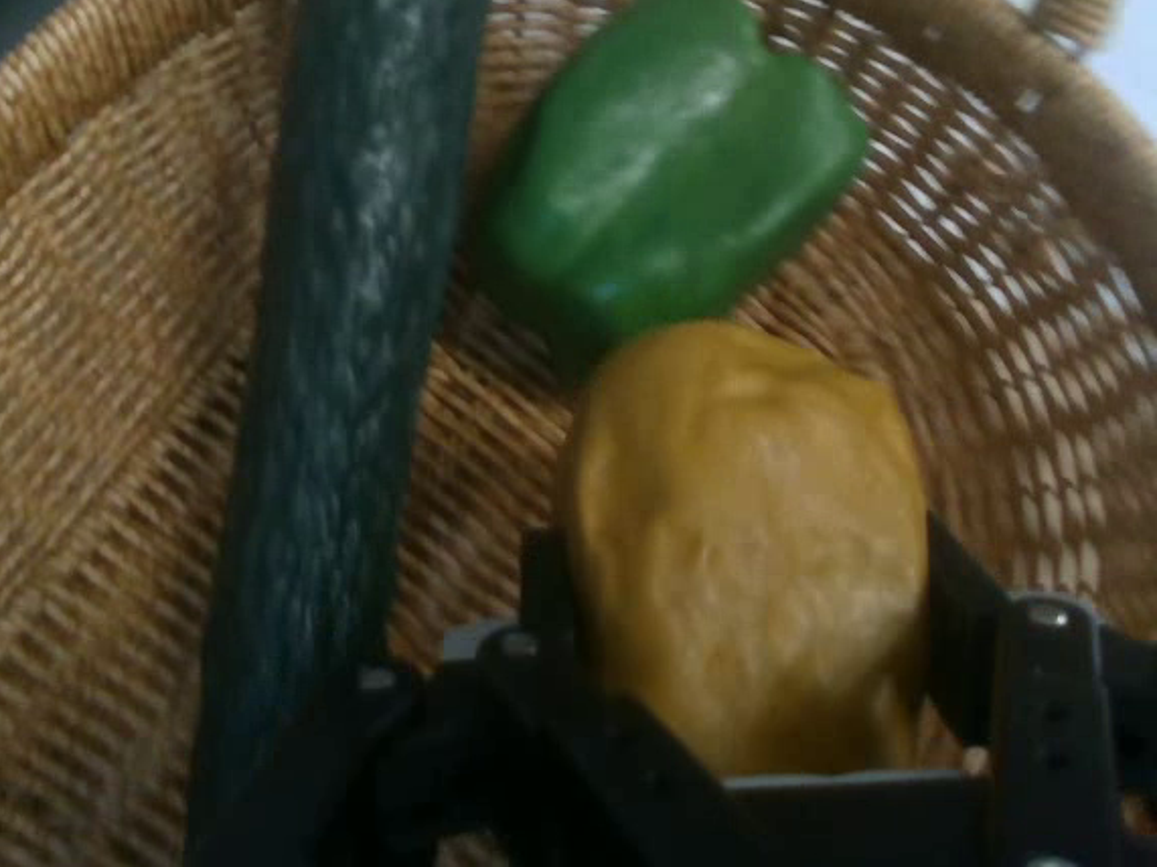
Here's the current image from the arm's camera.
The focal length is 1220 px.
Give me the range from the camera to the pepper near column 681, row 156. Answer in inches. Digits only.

10.5

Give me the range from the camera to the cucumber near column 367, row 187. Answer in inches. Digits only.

8.8

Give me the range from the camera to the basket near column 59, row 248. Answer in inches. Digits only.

10.5

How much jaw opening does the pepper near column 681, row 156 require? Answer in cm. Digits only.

8.5

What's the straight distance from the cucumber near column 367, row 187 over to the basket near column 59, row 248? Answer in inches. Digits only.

3.3

